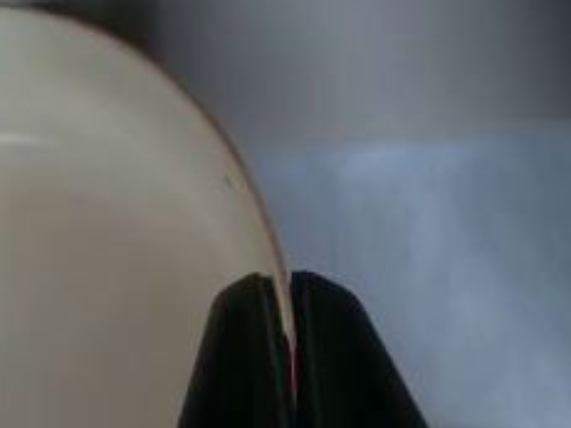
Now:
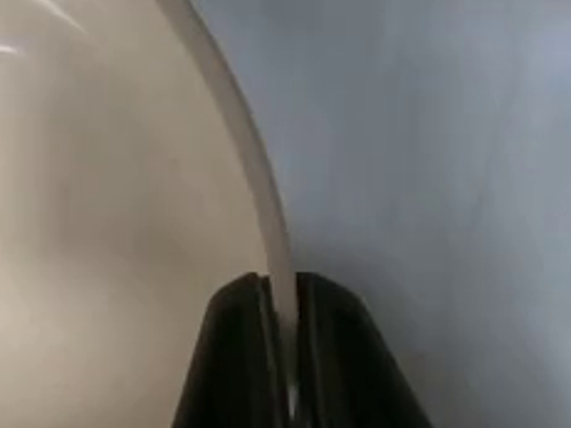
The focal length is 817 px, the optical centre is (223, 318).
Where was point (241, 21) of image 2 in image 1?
hidden
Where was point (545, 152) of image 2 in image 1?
[371, 247]
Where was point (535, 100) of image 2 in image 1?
[352, 208]
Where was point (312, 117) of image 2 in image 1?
hidden
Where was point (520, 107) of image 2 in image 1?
[342, 217]
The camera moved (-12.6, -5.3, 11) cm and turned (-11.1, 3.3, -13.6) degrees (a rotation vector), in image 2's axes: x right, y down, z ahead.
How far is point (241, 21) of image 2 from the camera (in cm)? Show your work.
In image 1: hidden, so can't triangulate
Depth by eye ~ 67.7 cm
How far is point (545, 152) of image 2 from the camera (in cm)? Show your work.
In image 1: (371, 247)
Lens distortion: small
With the camera's turn undone = (371, 247) rotated by (11.1, -3.3, 13.6) degrees = (359, 118)
Shift in x = 359 - 545 = -186 px
Pixels from centre = 359 - 223 = 136 px
Depth = (focal length * move right - pixels from centre * move ahead) / shift = (817 * (-12.6) - 136 * 11) / (-186) = (-10294.2 - 1496) / (-186) = -11790.2 / (-186) = 63.4 cm
